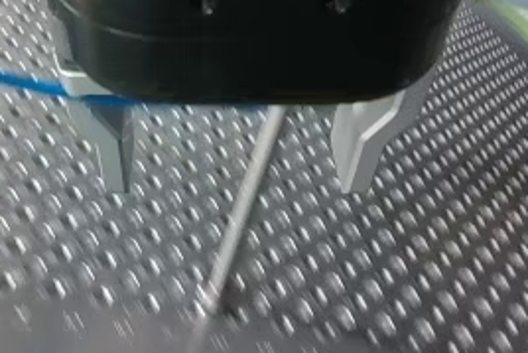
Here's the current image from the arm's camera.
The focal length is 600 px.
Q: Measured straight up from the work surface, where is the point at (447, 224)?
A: Approximately 0.0 cm
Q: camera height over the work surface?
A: Approximately 20.1 cm
